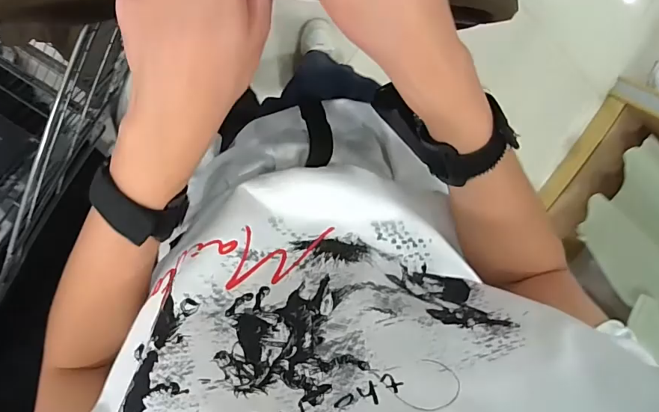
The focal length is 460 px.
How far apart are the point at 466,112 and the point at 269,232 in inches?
6.00

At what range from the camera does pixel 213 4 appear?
0.220m

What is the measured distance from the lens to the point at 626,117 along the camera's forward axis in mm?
1341

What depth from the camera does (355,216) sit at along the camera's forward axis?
0.328 m

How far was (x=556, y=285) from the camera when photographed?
0.295m

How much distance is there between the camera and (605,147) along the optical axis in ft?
4.626

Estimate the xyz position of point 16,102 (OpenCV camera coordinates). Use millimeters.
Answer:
(-604, -194, 724)

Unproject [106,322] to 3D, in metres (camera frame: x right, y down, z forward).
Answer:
(-0.149, 0.084, 0.282)

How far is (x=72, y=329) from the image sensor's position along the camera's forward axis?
0.938ft

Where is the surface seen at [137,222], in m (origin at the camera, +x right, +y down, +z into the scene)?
(-0.111, 0.011, 0.252)

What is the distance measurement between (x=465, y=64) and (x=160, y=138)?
179 millimetres

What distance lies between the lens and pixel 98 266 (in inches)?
10.82

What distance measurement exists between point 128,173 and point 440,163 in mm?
190

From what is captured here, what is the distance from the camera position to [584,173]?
146.6 centimetres

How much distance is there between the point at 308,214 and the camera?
12.84 inches
